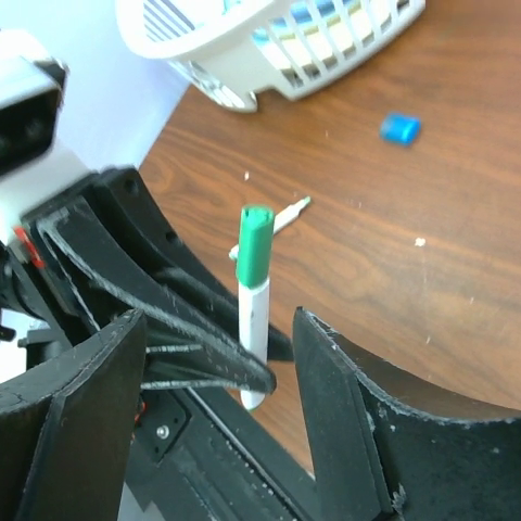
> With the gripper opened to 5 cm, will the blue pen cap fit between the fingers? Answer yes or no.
Yes
